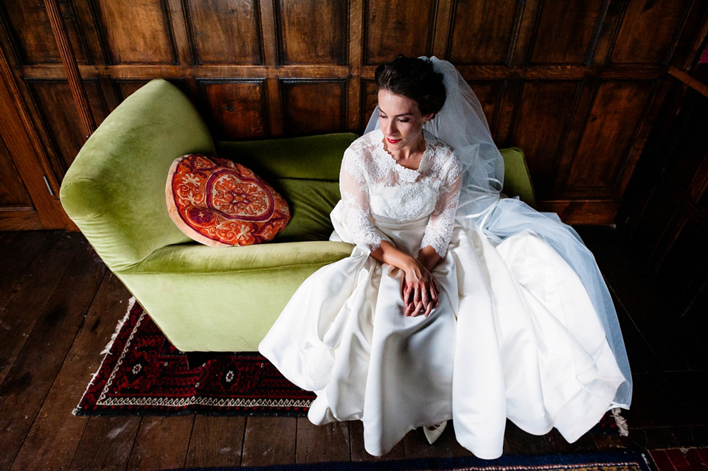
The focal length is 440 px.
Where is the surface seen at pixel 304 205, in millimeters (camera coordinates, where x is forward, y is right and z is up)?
(2129, -243, 148)

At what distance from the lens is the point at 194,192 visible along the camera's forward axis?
66.2 inches

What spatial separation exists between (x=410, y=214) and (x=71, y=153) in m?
1.86

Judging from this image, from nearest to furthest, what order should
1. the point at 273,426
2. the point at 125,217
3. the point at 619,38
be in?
the point at 125,217 < the point at 273,426 < the point at 619,38

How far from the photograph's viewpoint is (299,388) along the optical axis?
187 centimetres

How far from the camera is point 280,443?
1683 millimetres

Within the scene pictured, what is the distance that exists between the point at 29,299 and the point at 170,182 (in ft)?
4.05

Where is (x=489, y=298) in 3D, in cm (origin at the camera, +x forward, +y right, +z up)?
(148, 46, -22)

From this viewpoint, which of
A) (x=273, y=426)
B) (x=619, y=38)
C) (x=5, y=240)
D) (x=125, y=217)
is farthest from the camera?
(x=5, y=240)

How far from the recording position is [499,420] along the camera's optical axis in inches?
55.1

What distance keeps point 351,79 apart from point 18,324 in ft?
6.53

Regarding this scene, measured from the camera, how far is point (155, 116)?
175 cm

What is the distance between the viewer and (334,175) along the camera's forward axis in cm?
224

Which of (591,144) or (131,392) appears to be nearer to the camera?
(131,392)

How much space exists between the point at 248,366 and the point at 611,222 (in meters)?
2.35

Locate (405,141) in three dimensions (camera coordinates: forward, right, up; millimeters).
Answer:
(1518, 178, 328)

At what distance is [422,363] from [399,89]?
2.94ft

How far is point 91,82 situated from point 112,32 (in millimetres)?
280

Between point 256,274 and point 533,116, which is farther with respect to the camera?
point 533,116

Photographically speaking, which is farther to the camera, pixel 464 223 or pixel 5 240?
pixel 5 240

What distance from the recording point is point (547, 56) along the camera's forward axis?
2.10 meters

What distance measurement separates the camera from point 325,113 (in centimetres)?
223

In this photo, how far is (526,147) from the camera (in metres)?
2.42
